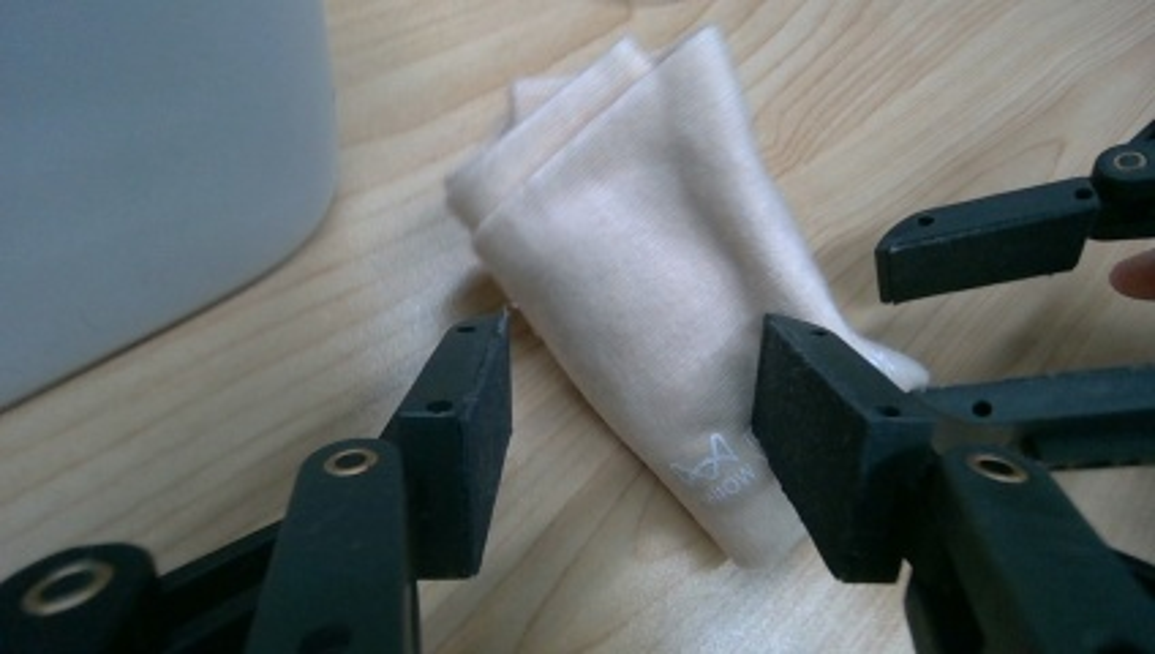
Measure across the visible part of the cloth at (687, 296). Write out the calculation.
Real span ~ 4.9 cm
Opposite edges: (568, 369), (796, 230)
Span in pixels = sqrt((796 - 568)**2 + (369 - 230)**2) = 267 px
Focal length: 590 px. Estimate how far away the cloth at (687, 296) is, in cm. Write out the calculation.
Distance from the camera = focal length * real span / span in pixels = 590 * 4.9 / 267 = 10.8 cm
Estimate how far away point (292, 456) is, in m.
0.108
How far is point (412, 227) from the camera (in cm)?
13.6
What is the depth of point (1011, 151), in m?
0.202
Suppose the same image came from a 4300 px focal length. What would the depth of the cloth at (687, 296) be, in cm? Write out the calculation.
Distance from the camera = focal length * real span / span in pixels = 4300 * 4.9 / 267 = 78.9 cm
